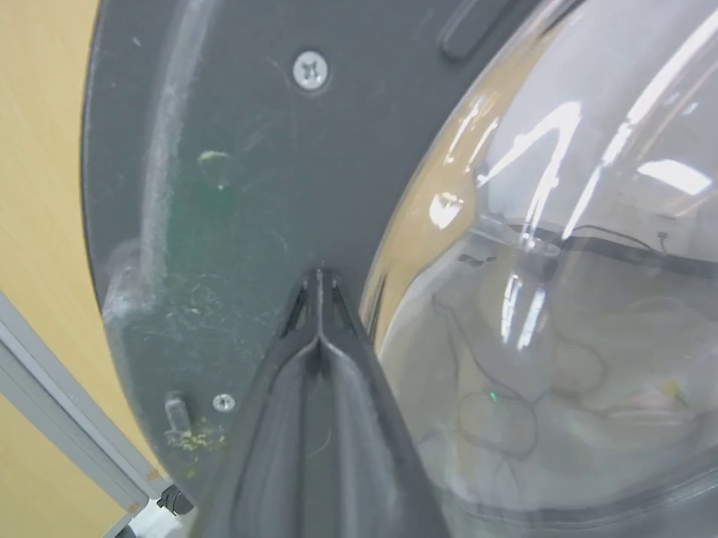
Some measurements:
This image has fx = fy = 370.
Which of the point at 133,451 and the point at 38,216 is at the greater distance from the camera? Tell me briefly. Farther: the point at 133,451
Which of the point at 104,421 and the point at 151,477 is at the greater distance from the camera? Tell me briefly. Farther: the point at 151,477
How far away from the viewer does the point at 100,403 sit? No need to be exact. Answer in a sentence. I'd say 43 centimeters.
